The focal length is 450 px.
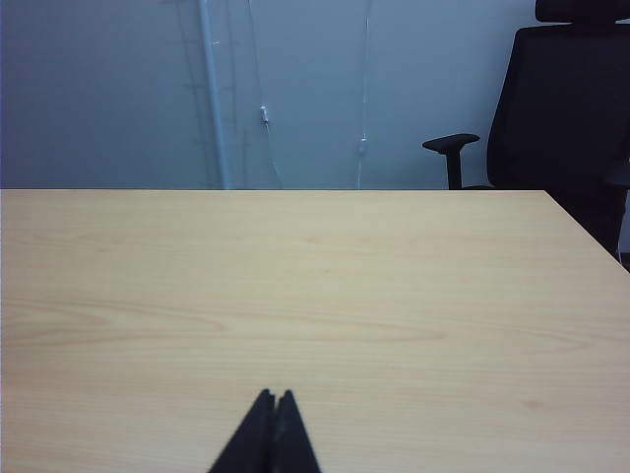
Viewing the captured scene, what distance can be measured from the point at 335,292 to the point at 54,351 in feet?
0.867

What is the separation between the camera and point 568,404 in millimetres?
337

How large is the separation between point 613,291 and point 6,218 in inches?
31.79

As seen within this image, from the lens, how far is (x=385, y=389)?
0.348m

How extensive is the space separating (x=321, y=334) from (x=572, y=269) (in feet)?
1.084

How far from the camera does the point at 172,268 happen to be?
0.526 metres

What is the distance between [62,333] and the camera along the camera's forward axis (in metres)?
0.409

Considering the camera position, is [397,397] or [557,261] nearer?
[397,397]

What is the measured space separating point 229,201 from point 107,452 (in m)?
0.493

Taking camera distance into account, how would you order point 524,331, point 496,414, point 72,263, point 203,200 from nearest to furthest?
1. point 496,414
2. point 524,331
3. point 72,263
4. point 203,200

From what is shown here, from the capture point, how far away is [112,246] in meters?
0.578

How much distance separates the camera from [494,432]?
312 mm

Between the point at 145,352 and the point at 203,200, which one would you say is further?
the point at 203,200

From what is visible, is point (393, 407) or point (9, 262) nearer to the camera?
point (393, 407)

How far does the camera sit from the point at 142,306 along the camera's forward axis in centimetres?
45.1

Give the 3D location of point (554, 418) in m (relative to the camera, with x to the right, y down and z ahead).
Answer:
(0.169, 0.132, 0.324)

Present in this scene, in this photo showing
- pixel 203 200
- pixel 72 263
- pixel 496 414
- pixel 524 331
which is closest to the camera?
pixel 496 414

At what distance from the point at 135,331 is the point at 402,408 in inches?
9.73

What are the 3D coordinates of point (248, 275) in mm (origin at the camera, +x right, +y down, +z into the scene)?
(-83, 46, 513)

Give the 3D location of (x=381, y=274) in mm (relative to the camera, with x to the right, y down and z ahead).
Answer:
(71, 46, 520)

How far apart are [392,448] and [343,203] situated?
484mm

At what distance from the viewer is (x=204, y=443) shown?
30.0 cm

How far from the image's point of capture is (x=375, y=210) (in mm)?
714
